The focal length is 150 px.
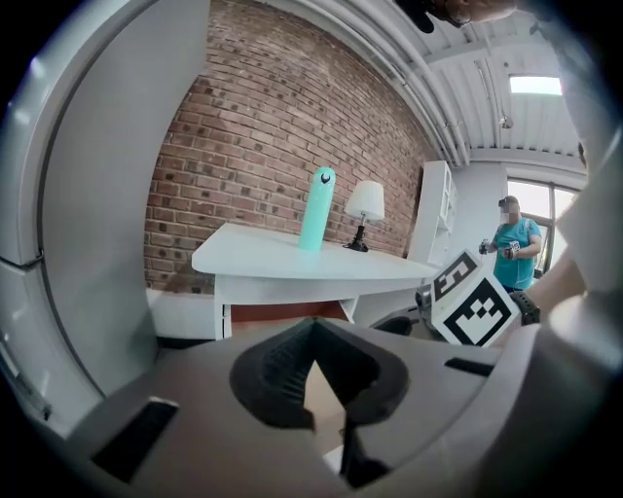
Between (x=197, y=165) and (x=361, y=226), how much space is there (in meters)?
0.833

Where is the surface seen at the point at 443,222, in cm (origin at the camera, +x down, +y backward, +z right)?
(-30.9, -136.9, 154.0)

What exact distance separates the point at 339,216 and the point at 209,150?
31.64 inches

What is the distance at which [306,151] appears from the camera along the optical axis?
0.725 metres

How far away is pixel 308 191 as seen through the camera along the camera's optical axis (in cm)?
79.1

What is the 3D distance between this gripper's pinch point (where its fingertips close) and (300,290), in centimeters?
16.0

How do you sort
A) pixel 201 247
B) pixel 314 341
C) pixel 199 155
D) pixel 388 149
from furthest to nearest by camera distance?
pixel 388 149, pixel 199 155, pixel 201 247, pixel 314 341

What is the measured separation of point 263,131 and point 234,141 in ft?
0.502

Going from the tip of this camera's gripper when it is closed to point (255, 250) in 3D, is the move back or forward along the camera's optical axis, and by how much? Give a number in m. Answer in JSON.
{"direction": "forward", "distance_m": 0.128}

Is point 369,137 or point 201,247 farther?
point 369,137

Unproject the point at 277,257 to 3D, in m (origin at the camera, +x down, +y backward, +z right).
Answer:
(0.014, -0.231, -0.055)

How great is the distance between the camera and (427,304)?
12.7cm

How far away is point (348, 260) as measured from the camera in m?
0.372

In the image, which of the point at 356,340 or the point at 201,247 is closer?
the point at 356,340

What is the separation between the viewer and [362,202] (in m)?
0.648

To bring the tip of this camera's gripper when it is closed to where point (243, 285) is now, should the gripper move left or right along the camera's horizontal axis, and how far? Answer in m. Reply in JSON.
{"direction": "left", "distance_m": 0.114}

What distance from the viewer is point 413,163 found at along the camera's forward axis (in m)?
1.307

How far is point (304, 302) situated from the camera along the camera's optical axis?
0.280 metres

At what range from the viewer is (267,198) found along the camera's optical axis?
692mm

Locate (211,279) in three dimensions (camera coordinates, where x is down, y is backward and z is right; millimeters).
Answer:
(154, -637, -495)

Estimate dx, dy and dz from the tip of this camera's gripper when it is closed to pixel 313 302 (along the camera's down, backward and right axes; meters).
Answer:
(0.104, -0.298, -0.002)

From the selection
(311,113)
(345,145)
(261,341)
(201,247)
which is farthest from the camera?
(345,145)

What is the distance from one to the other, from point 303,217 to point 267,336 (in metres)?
0.773

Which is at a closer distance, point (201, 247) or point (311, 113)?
point (201, 247)

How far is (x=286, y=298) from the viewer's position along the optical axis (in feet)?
0.843

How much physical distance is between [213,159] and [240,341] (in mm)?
752

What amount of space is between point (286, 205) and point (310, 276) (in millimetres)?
627
